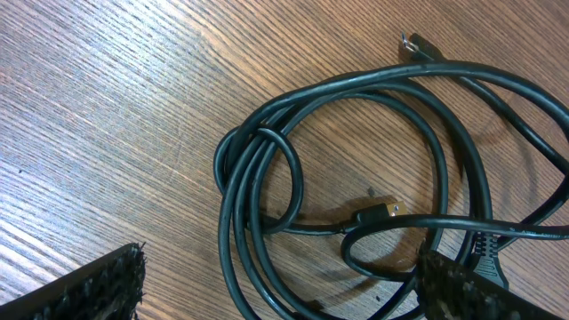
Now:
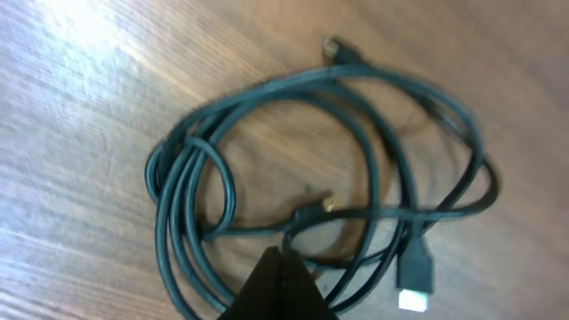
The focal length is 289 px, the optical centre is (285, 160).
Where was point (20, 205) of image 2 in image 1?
[96, 179]
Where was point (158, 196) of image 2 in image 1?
[225, 183]
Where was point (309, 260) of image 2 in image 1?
[364, 268]
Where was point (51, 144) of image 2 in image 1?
[128, 123]
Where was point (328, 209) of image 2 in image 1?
[392, 215]
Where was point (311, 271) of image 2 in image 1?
[364, 280]
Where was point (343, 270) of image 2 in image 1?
[400, 283]
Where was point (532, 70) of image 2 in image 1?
out of view
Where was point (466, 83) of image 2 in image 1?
[553, 92]
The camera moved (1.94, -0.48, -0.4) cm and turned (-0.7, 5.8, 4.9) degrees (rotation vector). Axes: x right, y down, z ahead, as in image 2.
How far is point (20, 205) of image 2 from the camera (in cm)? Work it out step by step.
In image 1: (96, 179)
Lens distortion: small
Corrected for the turn = (96, 179) rotated by (0.7, -5.8, -4.9) degrees = (54, 195)
Parallax in x = 54 - 20 = 34 px
Pixels from centre = 54 - 285 = -231 px
Depth = (focal length · move right - pixels from centre · move ahead) / parallax = (289 · 1.94 - (-231) · (-0.4)) / 34 = (560.66 - 92.4) / 34 = 468.26 / 34 = 13.8 cm
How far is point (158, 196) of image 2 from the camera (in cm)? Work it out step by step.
In image 1: (225, 183)
Lens distortion: small
Corrected for the turn = (225, 183) rotated by (0.7, -5.8, -4.9) degrees = (196, 186)
Parallax in x = 196 - 158 = 38 px
Pixels from centre = 196 - 285 = -89 px
Depth = (focal length · move right - pixels from centre · move ahead) / parallax = (289 · 1.94 - (-89) · (-0.4)) / 38 = (560.66 - 35.6) / 38 = 525.06 / 38 = 13.8 cm
